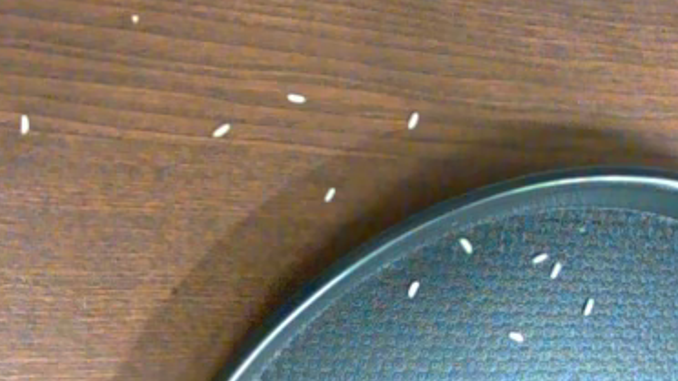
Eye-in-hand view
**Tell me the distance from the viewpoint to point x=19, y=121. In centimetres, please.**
Its depth is about 19.2 cm.

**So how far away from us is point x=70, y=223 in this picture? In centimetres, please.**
Depth: 19.6 cm.

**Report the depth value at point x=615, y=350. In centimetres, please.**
Its depth is about 23.7 cm.

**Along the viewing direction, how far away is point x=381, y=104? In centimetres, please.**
21.8 cm.

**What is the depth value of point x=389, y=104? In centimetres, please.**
Maybe 21.8 cm.

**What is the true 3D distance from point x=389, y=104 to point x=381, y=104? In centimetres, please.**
Straight line: 0.3 cm.

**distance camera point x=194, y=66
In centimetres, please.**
It's roughly 20.3 cm from the lens.

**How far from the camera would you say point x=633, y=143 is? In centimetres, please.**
Close to 24.1 cm.

